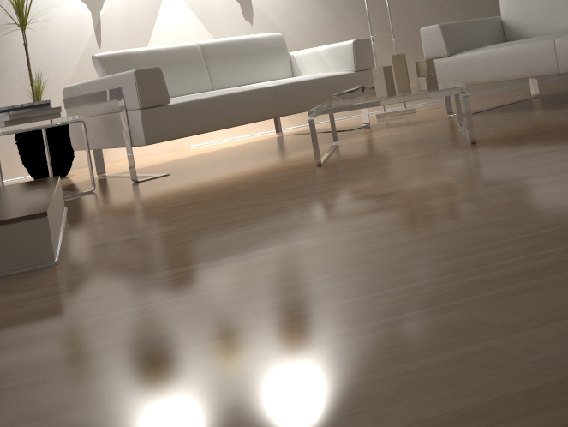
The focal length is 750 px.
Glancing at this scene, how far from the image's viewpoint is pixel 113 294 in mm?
1736

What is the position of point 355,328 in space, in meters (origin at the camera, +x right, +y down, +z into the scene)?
(0.11, 0.18, 1.27)

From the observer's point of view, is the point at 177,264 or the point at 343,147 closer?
the point at 177,264

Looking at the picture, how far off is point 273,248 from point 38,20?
411 centimetres

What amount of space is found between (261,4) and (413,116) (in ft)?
5.05

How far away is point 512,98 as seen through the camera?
17.4 ft

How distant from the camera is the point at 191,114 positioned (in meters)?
3.93

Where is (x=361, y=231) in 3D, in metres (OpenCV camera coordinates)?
(0.19, 0.04, 1.94)

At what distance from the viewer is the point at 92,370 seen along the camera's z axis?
50.3 inches

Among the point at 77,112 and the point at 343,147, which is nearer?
the point at 343,147

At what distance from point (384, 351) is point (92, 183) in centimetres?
292

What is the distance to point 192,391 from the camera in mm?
1127

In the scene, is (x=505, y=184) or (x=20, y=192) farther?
(x=20, y=192)

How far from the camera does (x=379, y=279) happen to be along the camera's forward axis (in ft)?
4.95

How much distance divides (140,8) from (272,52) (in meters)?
1.18

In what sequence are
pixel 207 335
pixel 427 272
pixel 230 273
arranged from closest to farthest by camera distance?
pixel 207 335, pixel 427 272, pixel 230 273

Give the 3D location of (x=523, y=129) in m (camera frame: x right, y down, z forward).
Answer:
(1.09, -0.38, 3.43)

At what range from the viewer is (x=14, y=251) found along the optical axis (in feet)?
7.06

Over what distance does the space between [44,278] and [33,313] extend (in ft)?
1.13

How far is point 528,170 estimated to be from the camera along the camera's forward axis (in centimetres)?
240

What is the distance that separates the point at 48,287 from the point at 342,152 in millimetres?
2090

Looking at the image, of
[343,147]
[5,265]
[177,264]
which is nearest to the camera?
[177,264]

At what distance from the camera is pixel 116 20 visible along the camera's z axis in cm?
546
